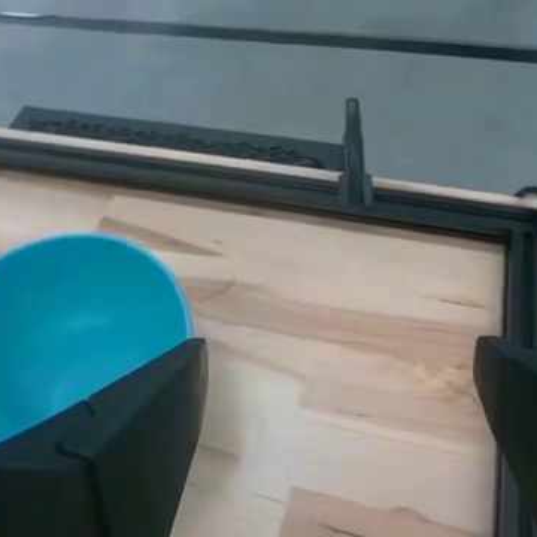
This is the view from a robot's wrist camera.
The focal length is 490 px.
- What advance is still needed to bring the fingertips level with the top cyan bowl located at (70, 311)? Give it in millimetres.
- 172 mm
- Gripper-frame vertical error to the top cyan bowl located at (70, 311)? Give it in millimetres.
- 71 mm down
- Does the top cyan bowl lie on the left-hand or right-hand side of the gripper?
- Left
